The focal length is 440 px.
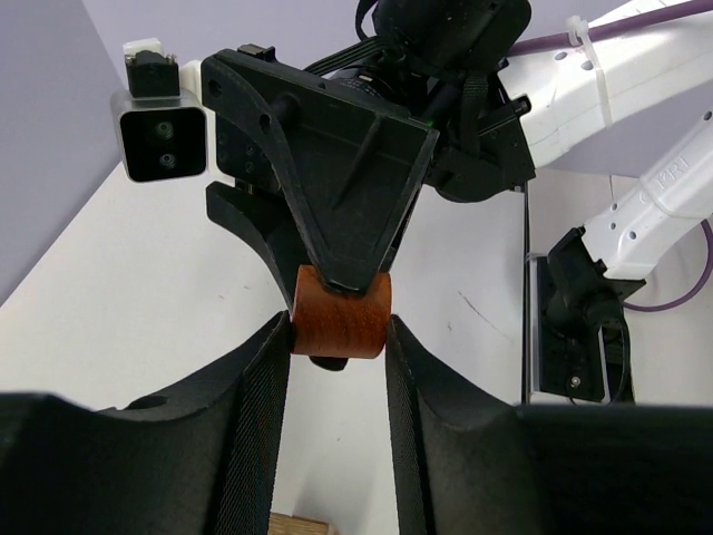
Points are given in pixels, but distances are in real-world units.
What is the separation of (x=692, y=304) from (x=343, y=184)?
2.044 feet

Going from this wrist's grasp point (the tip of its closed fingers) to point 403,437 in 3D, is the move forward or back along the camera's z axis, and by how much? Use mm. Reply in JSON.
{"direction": "back", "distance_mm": 63}

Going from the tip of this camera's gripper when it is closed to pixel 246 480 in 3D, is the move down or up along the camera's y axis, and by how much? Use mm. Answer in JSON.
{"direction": "down", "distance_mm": 26}

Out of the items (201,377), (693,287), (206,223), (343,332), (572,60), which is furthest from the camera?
(206,223)

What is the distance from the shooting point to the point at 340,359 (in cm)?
15.2

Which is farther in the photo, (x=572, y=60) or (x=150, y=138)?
(x=572, y=60)

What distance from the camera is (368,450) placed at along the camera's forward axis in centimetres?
47.7

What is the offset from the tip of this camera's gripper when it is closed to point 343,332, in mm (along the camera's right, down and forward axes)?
(2, 2, -12)

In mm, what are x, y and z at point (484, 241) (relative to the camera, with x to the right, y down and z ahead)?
(193, -43, 650)

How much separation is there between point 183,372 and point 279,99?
45.4 centimetres

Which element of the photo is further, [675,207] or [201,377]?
[675,207]

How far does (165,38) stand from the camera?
66.6 cm

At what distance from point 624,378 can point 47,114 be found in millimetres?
844

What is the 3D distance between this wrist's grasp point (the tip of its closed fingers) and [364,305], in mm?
17

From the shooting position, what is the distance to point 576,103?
0.261 m

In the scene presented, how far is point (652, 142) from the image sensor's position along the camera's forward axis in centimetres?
64.3

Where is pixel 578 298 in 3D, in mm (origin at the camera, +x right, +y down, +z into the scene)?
(230, 29, 446)

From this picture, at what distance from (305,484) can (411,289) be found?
279mm

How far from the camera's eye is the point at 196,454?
6.2cm

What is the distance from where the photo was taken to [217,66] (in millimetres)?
173

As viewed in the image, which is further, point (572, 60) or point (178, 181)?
point (178, 181)

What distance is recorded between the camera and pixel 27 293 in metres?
0.613

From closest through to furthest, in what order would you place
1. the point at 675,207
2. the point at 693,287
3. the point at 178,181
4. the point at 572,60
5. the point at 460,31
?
the point at 460,31
the point at 572,60
the point at 675,207
the point at 693,287
the point at 178,181

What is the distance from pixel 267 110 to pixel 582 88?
19.8 centimetres

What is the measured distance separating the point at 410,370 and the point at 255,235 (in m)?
0.128

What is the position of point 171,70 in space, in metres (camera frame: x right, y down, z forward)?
(-0.089, -0.096, 0.208)

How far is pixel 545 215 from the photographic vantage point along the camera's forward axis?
66.8 cm
